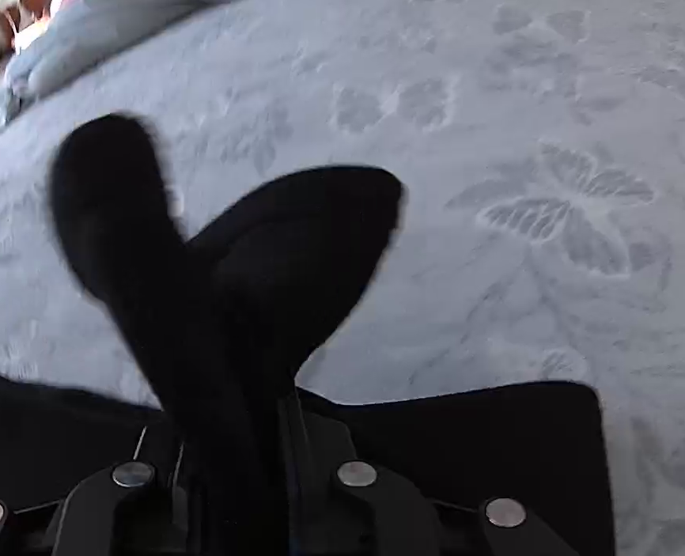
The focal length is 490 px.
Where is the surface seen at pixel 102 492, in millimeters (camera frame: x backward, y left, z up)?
(-68, 38, -36)

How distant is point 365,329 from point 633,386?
6.14 inches

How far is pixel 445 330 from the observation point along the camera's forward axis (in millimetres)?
267

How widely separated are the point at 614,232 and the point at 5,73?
126.1 cm

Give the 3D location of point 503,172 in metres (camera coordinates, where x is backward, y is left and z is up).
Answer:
(-0.342, -0.121, 0.075)

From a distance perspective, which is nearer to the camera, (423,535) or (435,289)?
(423,535)

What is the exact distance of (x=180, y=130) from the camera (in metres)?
0.52

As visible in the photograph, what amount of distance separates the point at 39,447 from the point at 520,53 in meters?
0.56

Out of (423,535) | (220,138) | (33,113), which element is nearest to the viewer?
(423,535)

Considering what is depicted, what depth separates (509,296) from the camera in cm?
27.1

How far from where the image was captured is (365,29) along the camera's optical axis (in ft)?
1.96

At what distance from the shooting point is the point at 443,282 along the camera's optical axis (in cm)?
29.0

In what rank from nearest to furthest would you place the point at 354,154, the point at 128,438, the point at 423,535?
the point at 423,535
the point at 128,438
the point at 354,154

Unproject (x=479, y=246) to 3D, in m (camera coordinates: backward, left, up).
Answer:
(-0.301, -0.088, 0.019)

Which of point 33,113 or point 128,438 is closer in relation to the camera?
point 128,438

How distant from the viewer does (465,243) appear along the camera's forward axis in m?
0.31

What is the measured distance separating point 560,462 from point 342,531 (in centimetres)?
14.7

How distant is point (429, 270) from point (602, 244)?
0.12 metres

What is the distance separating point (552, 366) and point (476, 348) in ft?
0.14

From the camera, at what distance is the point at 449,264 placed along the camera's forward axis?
0.30m

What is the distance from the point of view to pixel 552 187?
32.1 centimetres

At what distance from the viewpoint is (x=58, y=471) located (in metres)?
0.23

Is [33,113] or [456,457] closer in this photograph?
[456,457]
